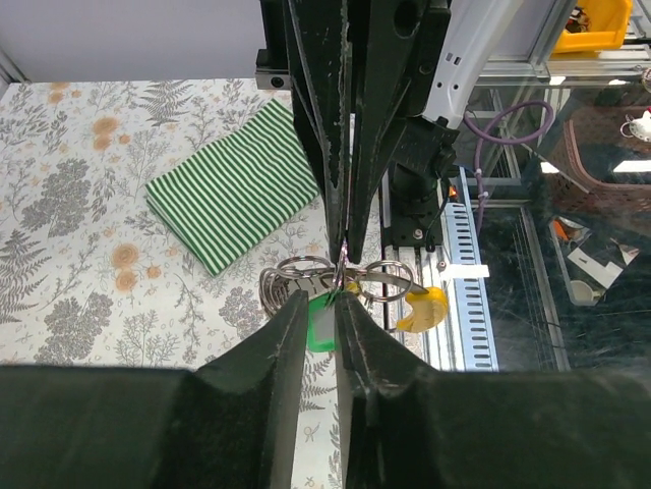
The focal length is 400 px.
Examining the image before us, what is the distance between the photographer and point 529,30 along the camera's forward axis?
0.693 meters

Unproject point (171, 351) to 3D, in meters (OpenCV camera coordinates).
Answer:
(-0.197, 0.128, 0.495)

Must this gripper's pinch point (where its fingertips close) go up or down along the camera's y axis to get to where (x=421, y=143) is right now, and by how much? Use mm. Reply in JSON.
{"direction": "up", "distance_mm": 145}

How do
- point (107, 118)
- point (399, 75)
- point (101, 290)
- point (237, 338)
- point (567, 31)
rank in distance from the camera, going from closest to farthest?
point (399, 75), point (237, 338), point (101, 290), point (107, 118), point (567, 31)

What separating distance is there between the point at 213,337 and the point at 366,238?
246 millimetres

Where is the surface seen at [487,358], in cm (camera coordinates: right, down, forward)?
(19.3, 13.1, 47.6)

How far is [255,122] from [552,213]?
0.489 m

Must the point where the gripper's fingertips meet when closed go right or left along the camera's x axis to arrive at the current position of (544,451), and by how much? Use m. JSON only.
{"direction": "right", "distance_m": 0.020}

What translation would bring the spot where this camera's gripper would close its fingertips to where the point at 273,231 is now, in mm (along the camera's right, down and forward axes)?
(-76, -45, 424)

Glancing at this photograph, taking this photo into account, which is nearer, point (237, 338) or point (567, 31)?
point (237, 338)

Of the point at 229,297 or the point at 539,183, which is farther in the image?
the point at 539,183

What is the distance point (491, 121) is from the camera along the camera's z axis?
0.665 meters

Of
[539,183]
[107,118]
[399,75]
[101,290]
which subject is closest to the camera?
[399,75]

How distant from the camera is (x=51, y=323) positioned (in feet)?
1.705

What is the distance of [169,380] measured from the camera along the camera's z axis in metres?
0.033

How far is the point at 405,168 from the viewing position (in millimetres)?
536

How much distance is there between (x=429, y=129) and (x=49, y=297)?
1.798 feet

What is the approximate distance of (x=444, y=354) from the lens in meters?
0.482

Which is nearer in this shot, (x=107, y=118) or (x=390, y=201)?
(x=390, y=201)

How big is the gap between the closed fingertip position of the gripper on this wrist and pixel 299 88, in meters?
0.083

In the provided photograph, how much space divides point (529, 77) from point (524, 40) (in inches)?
2.67

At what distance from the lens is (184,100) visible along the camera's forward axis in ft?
2.360

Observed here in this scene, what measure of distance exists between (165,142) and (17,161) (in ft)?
0.823

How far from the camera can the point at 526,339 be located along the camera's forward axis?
19.10 inches

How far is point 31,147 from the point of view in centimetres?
67.8

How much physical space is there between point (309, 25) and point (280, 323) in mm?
90

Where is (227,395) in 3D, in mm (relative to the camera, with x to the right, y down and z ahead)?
(-11, 16, 42)
